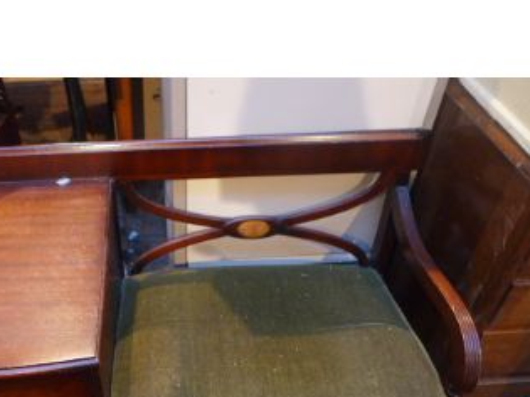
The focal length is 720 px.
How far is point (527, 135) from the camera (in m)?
1.094
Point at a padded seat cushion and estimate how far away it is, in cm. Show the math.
Pixel: (268, 362)
Edges: (116, 355), (433, 369)
Size in the image = sqrt((433 - 116)^2 + (369 - 355)^2) = 317 px
Physical size ≈ 51.2 cm
Distance = focal length * physical size / size in the image = 720 * 51.2 / 317 = 116.3 cm
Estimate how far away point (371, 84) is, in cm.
125.2
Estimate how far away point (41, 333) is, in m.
1.005
